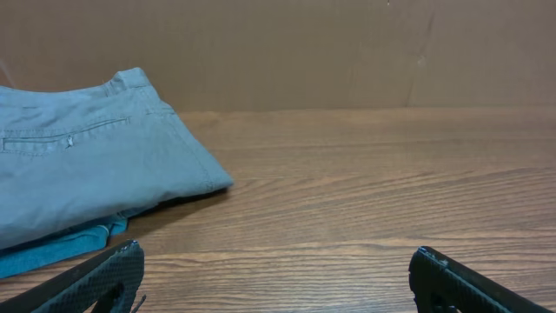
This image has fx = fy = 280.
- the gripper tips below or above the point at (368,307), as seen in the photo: Above
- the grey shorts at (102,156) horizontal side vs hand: Left
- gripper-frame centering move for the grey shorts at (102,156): Left: 19.4 centimetres, down: 6.3 centimetres
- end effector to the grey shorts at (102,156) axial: 20.7 centimetres
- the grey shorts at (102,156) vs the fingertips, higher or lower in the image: Higher
